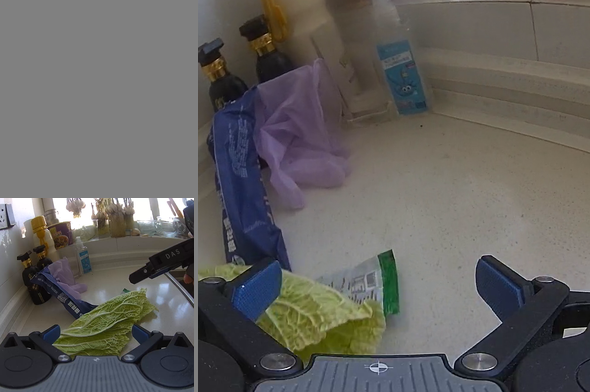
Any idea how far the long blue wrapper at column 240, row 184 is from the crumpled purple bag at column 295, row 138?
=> about 7.9 centimeters
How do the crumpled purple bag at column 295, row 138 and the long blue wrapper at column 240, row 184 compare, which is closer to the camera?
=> the long blue wrapper
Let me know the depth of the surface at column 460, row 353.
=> about 17.0 centimeters
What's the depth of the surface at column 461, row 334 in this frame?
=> about 17.9 centimeters
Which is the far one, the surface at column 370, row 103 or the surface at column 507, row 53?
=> the surface at column 370, row 103
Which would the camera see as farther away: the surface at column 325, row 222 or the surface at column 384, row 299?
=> the surface at column 325, row 222
